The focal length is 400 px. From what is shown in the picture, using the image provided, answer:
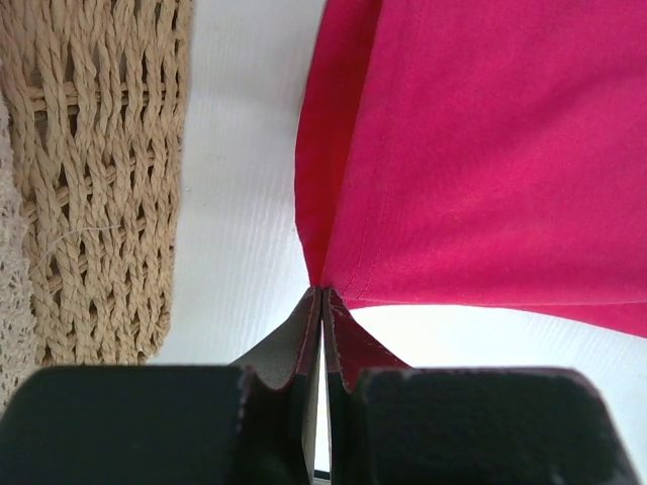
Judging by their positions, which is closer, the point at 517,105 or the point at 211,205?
the point at 517,105

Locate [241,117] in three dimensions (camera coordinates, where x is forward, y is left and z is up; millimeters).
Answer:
(231, 49, 77)

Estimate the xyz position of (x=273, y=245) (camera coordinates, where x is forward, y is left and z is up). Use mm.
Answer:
(265, 35, 2)

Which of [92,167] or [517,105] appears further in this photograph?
[517,105]

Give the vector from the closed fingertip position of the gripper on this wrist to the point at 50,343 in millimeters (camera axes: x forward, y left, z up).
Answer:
(5, 107, -20)

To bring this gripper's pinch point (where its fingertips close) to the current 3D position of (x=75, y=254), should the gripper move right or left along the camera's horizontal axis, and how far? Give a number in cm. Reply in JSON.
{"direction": "left", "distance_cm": 9.6}

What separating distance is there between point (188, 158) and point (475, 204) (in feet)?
0.577

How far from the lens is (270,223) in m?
0.259

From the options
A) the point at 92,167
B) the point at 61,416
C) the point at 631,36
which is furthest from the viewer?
the point at 631,36

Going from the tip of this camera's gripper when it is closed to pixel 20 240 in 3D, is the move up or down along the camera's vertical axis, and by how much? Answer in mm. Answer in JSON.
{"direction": "up", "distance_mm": 19}

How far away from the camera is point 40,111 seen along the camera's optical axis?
0.124 m

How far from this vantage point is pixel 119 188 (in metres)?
0.177

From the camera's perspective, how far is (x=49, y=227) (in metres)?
0.136

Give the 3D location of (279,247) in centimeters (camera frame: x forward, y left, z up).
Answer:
(26.5, 3.1, 0.1)

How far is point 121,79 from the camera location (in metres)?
0.167

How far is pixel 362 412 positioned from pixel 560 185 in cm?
25.1

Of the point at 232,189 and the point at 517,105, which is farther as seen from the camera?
the point at 232,189

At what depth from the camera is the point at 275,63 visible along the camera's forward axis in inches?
8.59

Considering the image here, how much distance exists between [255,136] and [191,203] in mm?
61

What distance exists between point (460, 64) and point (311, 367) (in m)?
0.194

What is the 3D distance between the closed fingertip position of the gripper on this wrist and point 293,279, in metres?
0.127

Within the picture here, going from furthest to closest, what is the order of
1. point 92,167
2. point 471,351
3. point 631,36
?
point 471,351, point 631,36, point 92,167

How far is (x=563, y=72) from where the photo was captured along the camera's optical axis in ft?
0.699

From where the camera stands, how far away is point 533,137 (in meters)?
0.225

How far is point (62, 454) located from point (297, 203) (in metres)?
0.222

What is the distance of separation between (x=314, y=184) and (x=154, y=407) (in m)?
0.216

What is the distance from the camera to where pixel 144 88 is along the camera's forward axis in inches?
7.16
